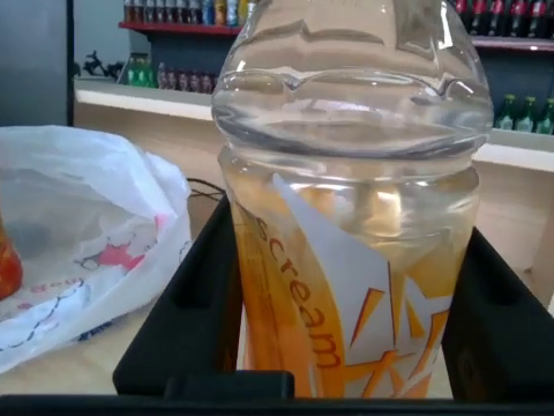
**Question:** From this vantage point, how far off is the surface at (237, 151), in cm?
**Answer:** 8.7 cm.

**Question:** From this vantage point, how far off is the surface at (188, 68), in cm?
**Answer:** 241.6 cm.

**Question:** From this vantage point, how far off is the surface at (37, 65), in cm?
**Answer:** 61.5 cm.

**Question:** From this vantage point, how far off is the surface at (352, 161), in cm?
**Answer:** 7.5 cm.

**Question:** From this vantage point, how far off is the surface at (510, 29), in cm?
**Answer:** 141.2 cm.

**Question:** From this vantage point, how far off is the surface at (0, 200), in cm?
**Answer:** 47.2 cm.

